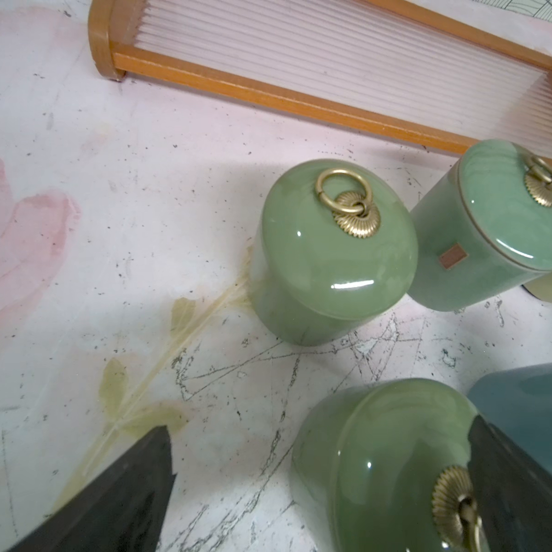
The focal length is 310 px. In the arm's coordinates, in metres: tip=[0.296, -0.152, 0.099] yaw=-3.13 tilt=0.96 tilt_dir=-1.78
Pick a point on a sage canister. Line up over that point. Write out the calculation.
Sage canister: pixel (336, 244)
Going straight down, the gripper lands at: (276, 439)
Offset right in the image ≈ 0.006 m
Offset up in the image ≈ 0.067 m
Image right, in the arm's axes = (cos(yaw), sin(yaw)) = (cos(-3.13), sin(-3.13)) = (-1.000, -0.012)
Image up, in the arm's axes = (-sin(yaw), cos(yaw)) = (0.012, -1.000)
Move = offset right · image right + offset up · image up = 0.006 · (-1.000, -0.012) + 0.067 · (0.012, -1.000) = (-0.005, -0.067) m
Goal = tip + move = (0.296, -0.152) + (-0.005, -0.067) = (0.291, -0.219) m
Distance to move = √((-0.005)² + (-0.067)²) = 0.067 m
Lined up before the move (within 0.02 m)? 0.067 ≥ 0.02, so no
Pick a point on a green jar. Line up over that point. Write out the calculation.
Green jar: pixel (379, 439)
Going straight down, the gripper lands at: (276, 439)
Offset right in the image ≈ 0.022 m
Offset up in the image ≈ 0.001 m
Image right, in the arm's axes = (cos(yaw), sin(yaw)) = (cos(-3.13), sin(-3.13)) = (-1.000, -0.012)
Image up, in the arm's axes = (-sin(yaw), cos(yaw)) = (0.012, -1.000)
Move = offset right · image right + offset up · image up = 0.022 · (-1.000, -0.012) + 0.001 · (0.012, -1.000) = (-0.022, -0.001) m
Goal = tip + move = (0.296, -0.152) + (-0.022, -0.001) = (0.274, -0.153) m
Distance to move = √((-0.022)² + (-0.001)²) = 0.022 m
Lined up before the move (within 0.02 m)? 0.022 ≥ 0.02, so no
